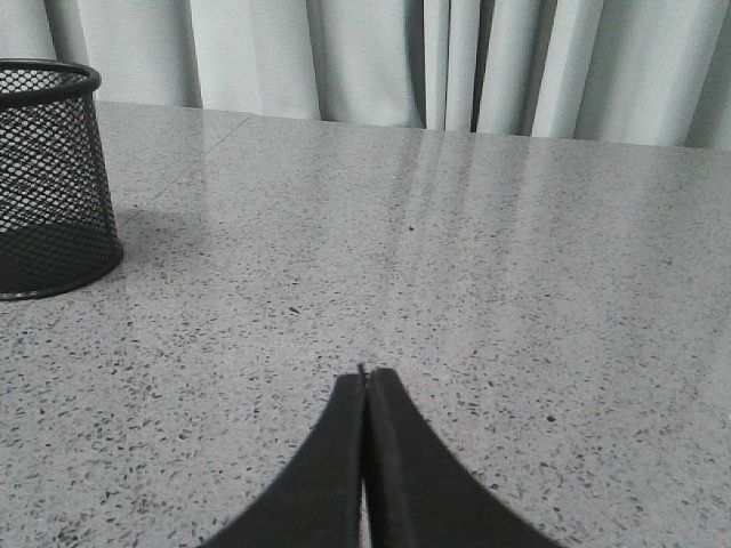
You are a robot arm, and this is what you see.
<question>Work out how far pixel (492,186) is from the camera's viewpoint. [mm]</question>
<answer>448 millimeters</answer>
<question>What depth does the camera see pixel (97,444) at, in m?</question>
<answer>0.20 meters</answer>
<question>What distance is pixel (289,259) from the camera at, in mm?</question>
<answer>322 millimeters</answer>
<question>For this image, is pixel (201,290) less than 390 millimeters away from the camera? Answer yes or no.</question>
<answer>Yes</answer>
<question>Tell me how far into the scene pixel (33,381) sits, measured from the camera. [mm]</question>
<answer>222 millimeters</answer>
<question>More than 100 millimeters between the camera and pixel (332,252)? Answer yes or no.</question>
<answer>Yes</answer>
